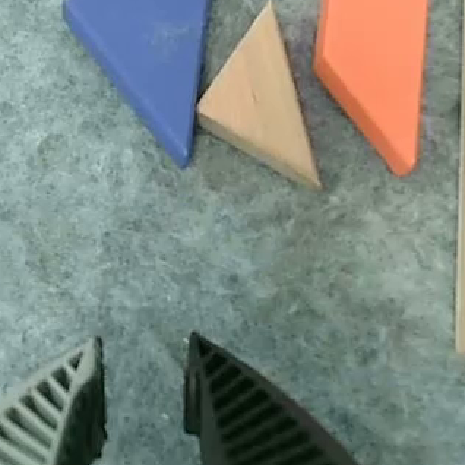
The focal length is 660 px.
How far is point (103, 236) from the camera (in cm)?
15.6
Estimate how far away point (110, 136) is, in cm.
16.2
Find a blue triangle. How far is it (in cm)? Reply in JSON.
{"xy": [155, 21], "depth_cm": 15.8}
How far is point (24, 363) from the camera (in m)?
0.150
